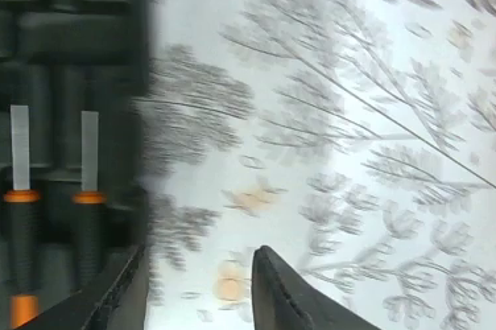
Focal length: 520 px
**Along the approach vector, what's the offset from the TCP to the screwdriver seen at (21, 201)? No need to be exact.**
6 centimeters

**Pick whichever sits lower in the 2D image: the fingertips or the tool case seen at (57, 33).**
the fingertips

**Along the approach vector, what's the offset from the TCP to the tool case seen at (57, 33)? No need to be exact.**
10 centimeters

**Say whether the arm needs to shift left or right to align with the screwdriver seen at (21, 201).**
left

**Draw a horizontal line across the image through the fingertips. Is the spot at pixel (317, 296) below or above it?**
below

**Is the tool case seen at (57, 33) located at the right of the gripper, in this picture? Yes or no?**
no

